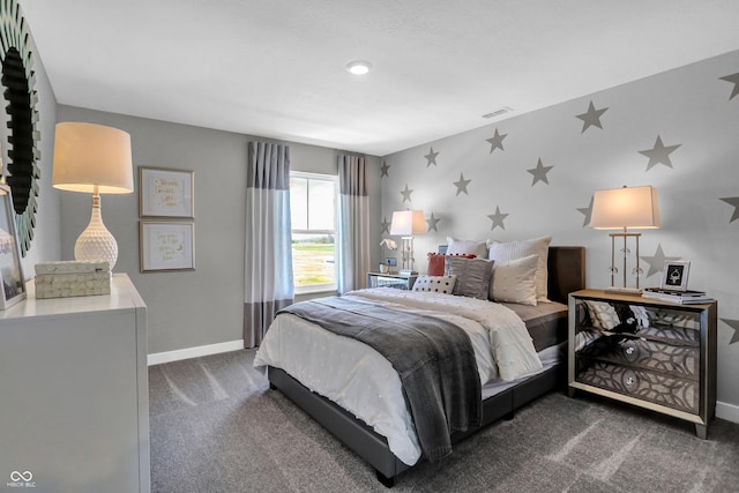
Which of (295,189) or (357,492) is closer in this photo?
(357,492)

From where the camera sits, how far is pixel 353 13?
195 centimetres

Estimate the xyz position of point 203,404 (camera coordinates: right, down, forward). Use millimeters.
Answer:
(-1206, 1152, 2719)

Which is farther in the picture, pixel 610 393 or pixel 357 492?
pixel 610 393

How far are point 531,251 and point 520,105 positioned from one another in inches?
50.9

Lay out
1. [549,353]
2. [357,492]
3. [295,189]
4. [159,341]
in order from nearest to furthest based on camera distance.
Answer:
[357,492], [549,353], [159,341], [295,189]

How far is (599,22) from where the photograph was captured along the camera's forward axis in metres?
2.04

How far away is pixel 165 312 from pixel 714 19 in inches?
182

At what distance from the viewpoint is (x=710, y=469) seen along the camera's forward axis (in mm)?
1916

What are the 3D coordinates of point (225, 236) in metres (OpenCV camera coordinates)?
(-1.55, -0.11, 4.02)

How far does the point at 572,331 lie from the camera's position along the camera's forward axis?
9.06ft

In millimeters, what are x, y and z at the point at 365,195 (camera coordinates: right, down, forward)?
(-54, -677, 4977)

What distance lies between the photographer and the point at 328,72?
2.62 metres

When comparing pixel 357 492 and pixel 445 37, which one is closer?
pixel 357 492

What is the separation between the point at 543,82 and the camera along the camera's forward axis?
2822 mm

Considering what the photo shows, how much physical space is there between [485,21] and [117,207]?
3.39 meters

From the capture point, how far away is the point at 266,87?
2877 mm

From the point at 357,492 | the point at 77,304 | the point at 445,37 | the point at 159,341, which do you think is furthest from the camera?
the point at 159,341

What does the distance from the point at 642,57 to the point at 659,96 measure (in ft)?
1.45

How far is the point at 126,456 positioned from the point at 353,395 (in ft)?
3.69

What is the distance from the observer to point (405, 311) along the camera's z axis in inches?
99.0

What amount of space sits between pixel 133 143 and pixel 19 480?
329cm

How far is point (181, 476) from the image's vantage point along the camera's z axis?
190 centimetres
